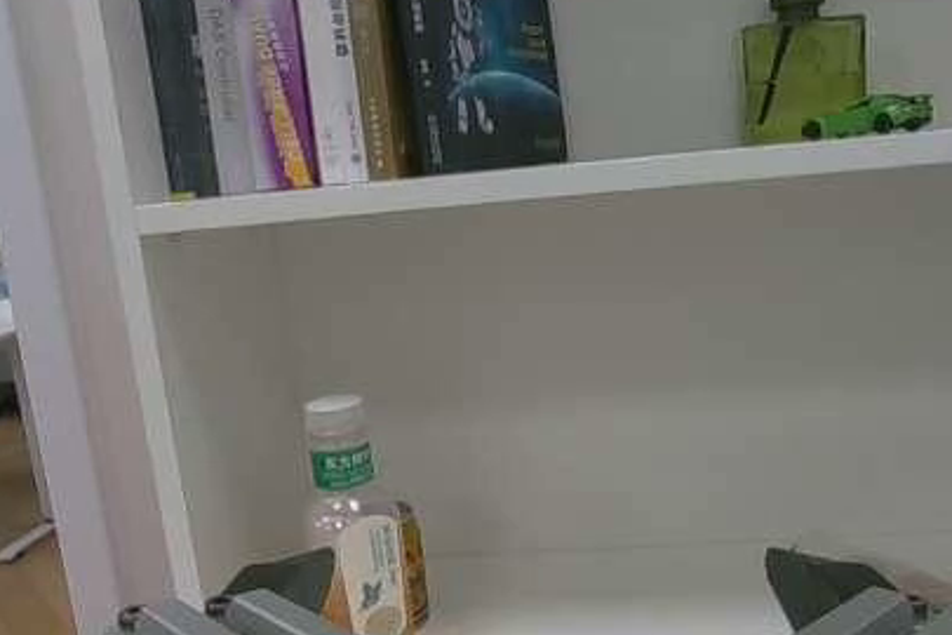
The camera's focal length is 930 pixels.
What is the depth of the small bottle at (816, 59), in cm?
67.3
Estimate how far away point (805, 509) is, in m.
0.812
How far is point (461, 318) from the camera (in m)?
0.808
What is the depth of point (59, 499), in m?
0.736
